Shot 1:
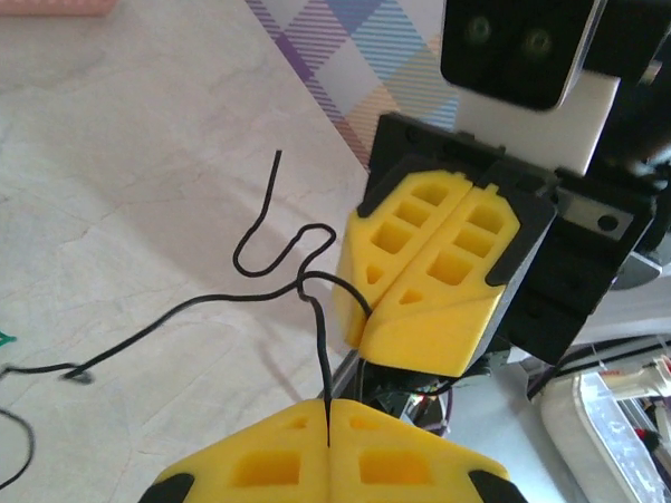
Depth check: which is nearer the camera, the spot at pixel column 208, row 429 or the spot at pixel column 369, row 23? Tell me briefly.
The spot at pixel column 208, row 429 is closest.
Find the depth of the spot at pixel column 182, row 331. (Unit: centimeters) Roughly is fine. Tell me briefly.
About 35 cm.
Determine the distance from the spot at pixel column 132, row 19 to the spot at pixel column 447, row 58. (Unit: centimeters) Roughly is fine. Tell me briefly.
Looks like 46 cm.
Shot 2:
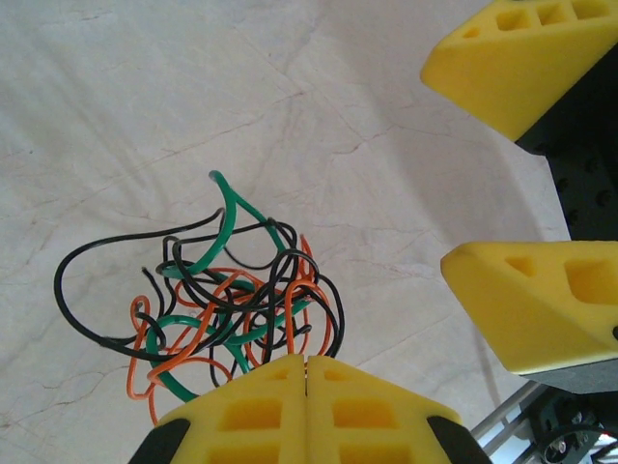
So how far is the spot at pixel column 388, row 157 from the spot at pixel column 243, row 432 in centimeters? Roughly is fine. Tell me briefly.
I get 25 cm.
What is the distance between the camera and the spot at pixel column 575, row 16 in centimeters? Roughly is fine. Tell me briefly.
Somewhere near 12 cm.
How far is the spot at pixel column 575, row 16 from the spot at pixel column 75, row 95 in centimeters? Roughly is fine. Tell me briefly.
~21 cm
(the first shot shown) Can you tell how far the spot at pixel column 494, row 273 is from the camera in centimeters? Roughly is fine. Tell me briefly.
About 12 cm.
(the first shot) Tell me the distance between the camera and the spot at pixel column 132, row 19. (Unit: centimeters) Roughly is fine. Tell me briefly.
I'd estimate 48 cm.
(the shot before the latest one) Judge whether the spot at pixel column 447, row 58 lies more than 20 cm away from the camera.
No
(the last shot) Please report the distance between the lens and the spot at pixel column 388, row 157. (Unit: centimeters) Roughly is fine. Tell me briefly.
Roughly 29 cm.
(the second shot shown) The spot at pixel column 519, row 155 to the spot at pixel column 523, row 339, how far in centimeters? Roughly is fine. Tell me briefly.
Just about 34 cm.
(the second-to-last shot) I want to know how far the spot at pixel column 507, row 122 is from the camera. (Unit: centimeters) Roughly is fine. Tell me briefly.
It's 16 cm away.
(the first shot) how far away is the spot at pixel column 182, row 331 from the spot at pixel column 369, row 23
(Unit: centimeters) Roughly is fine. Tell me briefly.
Roughly 56 cm.
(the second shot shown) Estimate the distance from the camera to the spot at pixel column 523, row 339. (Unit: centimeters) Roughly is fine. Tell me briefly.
The depth is 9 cm.
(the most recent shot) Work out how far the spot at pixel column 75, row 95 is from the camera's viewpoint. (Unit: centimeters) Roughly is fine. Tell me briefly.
Roughly 19 cm.
